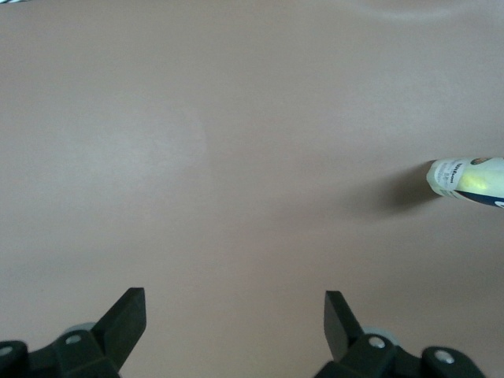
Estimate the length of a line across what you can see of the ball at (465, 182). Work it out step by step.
Actual span ≈ 6.9 cm
Edges: (465, 157), (465, 198)
Apparent span = 198 − 157 = 41 px
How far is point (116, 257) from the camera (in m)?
0.607
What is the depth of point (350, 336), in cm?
11.4
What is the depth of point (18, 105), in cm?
57.0
